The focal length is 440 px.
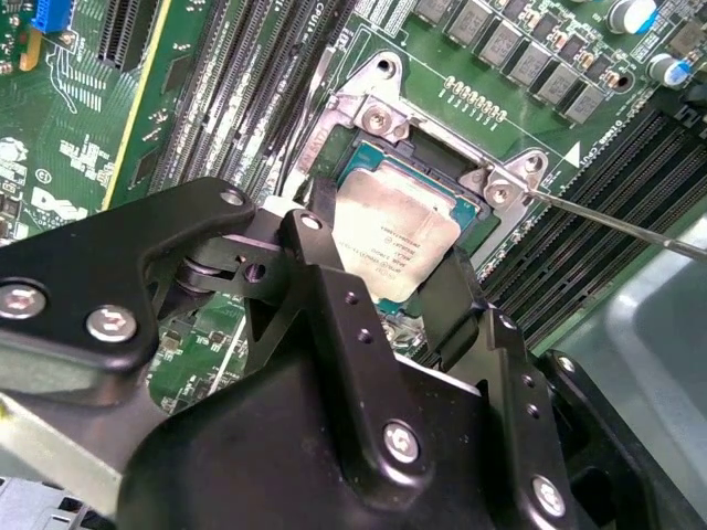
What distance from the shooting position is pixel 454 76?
0.422ft

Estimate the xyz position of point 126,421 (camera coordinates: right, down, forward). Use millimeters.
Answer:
(-33, 23, 63)

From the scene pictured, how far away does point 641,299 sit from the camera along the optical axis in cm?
16.3

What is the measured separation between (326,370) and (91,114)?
0.120 m

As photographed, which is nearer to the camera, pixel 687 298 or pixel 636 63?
pixel 636 63

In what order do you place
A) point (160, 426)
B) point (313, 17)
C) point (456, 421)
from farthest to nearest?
point (313, 17)
point (456, 421)
point (160, 426)

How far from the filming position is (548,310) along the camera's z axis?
6.81 inches

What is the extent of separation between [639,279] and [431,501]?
0.141m

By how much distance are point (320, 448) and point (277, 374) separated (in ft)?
0.047

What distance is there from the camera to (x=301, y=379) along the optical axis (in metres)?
0.075

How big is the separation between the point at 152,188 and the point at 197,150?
0.069ft

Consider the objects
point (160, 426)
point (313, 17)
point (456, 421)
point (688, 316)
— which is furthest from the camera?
point (688, 316)

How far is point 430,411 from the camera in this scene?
83 mm

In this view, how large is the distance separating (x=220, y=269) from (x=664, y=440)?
0.140 metres

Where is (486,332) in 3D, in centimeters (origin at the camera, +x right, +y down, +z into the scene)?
(3.6, 1.9, 11.8)

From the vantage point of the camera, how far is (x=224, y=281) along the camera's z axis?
0.347 ft

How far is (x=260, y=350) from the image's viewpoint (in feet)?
0.335

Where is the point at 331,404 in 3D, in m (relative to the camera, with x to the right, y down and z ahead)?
(-0.003, 0.023, 0.071)

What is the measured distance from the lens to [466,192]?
0.146 metres

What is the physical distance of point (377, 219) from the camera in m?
0.148

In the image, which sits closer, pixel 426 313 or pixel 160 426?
pixel 160 426

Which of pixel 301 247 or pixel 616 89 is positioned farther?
pixel 616 89

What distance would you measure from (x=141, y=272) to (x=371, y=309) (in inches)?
1.71
